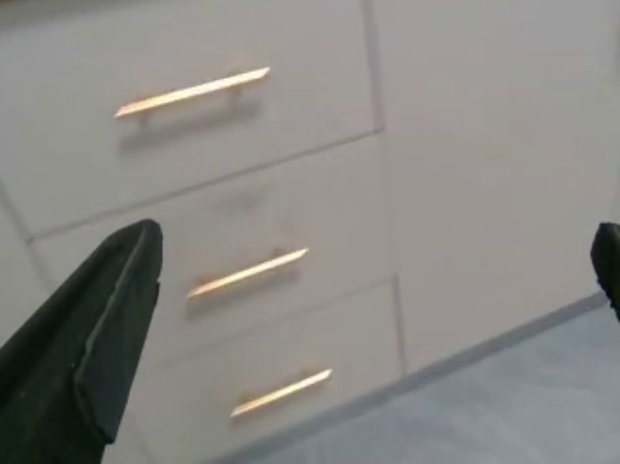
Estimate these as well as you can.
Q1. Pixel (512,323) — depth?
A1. 0.889m from the camera.

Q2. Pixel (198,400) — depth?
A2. 0.717m from the camera.

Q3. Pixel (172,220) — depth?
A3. 0.575m from the camera.

